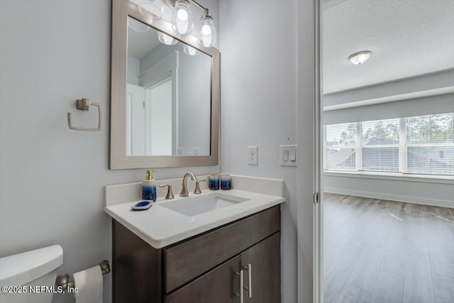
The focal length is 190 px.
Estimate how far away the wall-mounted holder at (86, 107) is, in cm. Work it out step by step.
Edges: (67, 114), (101, 114)
True size ≈ 15.5 cm
Apparent size = 101 - 67 = 34 px
Depth = focal length · true size / apparent size = 190 · 15.5 / 34 = 86.6 cm
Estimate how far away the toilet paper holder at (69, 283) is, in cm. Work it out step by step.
Edges: (55, 285), (110, 266)
True size ≈ 24.2 cm
Apparent size = √((110 - 55)² + (285 - 266)²) = 58 px
Depth = focal length · true size / apparent size = 190 · 24.2 / 58 = 79.3 cm
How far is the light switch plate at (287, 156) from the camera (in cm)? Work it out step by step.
Edges: (288, 144), (288, 166)
True size ≈ 12.8 cm
Apparent size = 166 - 144 = 22 px
Depth = focal length · true size / apparent size = 190 · 12.8 / 22 = 110.5 cm
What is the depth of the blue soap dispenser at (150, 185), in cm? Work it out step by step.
Edges: (149, 169), (149, 200)
True size ≈ 16.3 cm
Apparent size = 200 - 169 = 31 px
Depth = focal length · true size / apparent size = 190 · 16.3 / 31 = 99.9 cm
